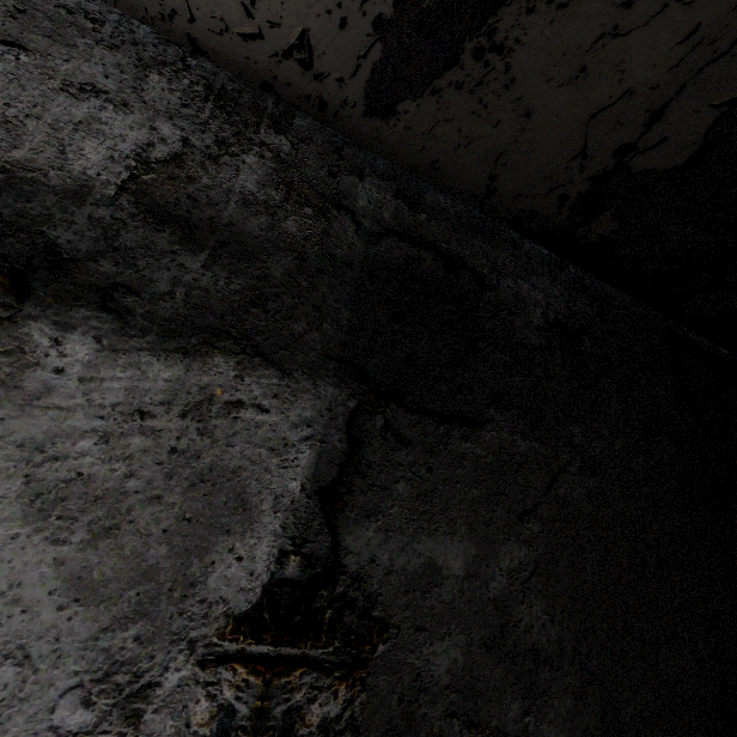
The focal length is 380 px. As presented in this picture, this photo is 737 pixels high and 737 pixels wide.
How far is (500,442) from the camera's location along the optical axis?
2.50 meters

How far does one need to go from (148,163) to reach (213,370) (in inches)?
46.8

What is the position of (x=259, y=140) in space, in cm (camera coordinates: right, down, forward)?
(-68, -142, 240)

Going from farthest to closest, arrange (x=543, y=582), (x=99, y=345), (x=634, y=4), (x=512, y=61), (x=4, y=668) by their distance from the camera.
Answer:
(x=543, y=582)
(x=512, y=61)
(x=634, y=4)
(x=99, y=345)
(x=4, y=668)

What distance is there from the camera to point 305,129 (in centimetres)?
259

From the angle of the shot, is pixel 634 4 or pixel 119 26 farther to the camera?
pixel 119 26

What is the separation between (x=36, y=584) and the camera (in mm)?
1387

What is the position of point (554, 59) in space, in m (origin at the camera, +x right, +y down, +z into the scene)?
(1.01, -1.68, 2.10)

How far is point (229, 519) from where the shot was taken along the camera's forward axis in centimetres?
171

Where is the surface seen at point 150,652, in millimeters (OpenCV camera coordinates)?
(-840, 1094, 1461)

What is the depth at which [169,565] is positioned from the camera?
5.14 ft

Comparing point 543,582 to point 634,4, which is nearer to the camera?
point 634,4

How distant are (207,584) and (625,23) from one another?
3279 millimetres

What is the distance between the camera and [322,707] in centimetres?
164

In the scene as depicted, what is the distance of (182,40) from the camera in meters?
2.33

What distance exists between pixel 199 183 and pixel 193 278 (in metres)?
0.59

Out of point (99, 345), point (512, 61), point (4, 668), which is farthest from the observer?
point (512, 61)

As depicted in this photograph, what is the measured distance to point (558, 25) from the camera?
6.46ft

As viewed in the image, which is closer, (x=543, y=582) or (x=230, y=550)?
(x=230, y=550)

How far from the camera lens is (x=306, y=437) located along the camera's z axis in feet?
6.45

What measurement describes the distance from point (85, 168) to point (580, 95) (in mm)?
2712

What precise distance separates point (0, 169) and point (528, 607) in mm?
3498

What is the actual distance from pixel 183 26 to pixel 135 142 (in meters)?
0.85
